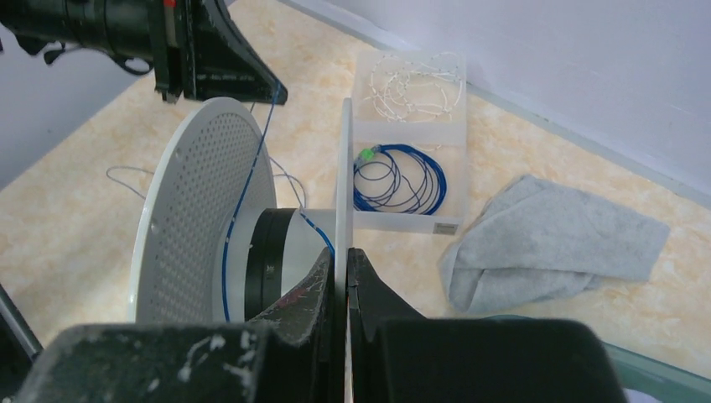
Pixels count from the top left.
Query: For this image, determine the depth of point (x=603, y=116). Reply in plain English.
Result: Point (x=603, y=116) appears at a camera distance of 51.4cm.
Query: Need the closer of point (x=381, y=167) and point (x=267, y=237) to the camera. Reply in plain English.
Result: In the comparison between point (x=381, y=167) and point (x=267, y=237), the closer to the camera is point (x=267, y=237).
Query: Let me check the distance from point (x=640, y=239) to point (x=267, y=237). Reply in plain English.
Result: Point (x=640, y=239) and point (x=267, y=237) sit about 49.3cm from each other.
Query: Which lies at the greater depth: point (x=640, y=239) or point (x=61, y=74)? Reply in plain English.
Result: As for point (x=640, y=239) and point (x=61, y=74), the farther away is point (x=61, y=74).
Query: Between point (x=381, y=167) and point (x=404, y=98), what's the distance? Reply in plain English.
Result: Taking depth into account, point (x=381, y=167) and point (x=404, y=98) are 13.5cm apart.
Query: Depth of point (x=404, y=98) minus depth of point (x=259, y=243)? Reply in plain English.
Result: Subtracting the depth of point (x=259, y=243) from that of point (x=404, y=98) gives 41.9cm.
